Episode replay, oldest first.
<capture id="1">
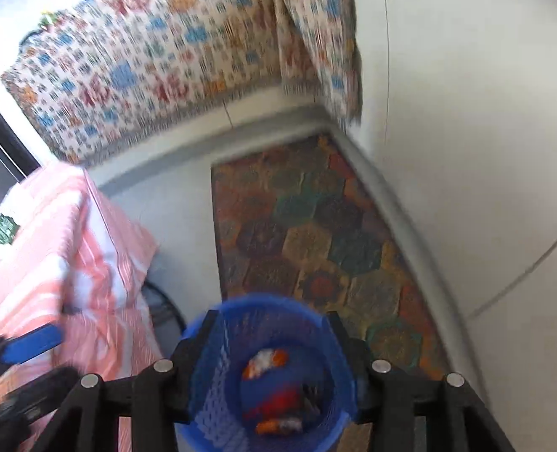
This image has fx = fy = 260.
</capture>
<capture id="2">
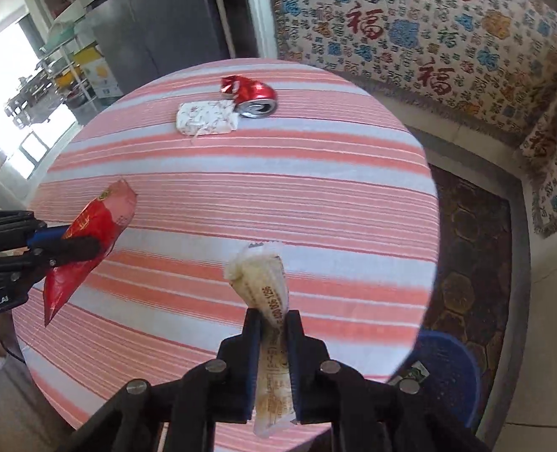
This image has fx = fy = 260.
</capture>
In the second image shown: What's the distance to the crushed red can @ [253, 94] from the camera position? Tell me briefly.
Roughly 303 millimetres.
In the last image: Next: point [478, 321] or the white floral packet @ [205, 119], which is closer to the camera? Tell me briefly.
The white floral packet @ [205, 119] is closest.
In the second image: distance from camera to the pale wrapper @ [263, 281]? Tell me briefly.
Its depth is about 111 millimetres.
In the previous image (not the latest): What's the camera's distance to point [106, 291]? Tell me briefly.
333 millimetres.
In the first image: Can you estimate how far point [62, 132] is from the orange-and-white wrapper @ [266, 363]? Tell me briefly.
My estimate is 1032 millimetres.
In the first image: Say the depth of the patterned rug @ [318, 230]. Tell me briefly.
Close to 702 millimetres.
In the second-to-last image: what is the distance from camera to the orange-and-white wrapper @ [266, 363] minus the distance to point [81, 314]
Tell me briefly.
The gap is 206 millimetres.
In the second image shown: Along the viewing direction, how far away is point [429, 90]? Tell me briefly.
Estimated at 667 millimetres.
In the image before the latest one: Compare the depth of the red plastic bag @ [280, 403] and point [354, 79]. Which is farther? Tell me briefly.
Point [354, 79], by depth.
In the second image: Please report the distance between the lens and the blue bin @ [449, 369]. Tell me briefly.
About 385 millimetres.
